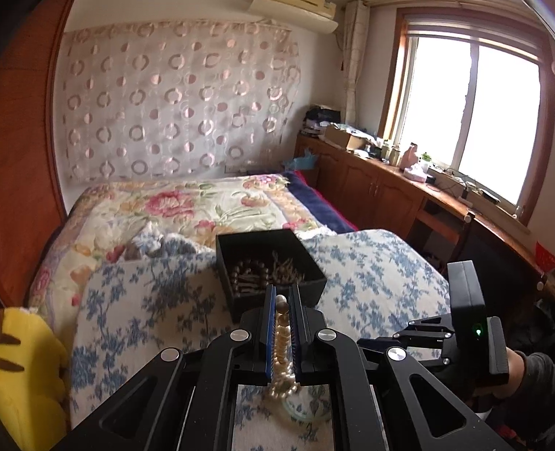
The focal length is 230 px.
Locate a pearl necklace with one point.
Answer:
[282,338]

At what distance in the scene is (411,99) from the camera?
5.097 ft

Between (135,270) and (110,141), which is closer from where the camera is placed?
(135,270)

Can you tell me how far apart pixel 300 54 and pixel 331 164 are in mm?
1222

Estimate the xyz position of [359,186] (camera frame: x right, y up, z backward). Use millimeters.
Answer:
(638, 309, -1647)

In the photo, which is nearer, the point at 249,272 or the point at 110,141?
the point at 249,272

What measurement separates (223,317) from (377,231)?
43.0 centimetres

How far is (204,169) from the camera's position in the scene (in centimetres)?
204.0

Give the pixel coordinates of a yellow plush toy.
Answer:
(20, 381)

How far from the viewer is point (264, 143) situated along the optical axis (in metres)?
2.140

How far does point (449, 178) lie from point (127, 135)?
8.522ft

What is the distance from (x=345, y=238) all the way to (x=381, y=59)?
2119 millimetres

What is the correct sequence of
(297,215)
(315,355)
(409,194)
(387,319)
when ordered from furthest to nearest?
(409,194) → (297,215) → (387,319) → (315,355)

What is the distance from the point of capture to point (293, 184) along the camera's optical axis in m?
1.486

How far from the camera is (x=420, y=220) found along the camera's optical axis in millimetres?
1289

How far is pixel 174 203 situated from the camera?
1098 mm

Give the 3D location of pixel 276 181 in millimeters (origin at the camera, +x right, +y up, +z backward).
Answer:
(-8, 302, -1513)

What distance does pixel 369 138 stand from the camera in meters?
1.717

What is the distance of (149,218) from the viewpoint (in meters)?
0.936
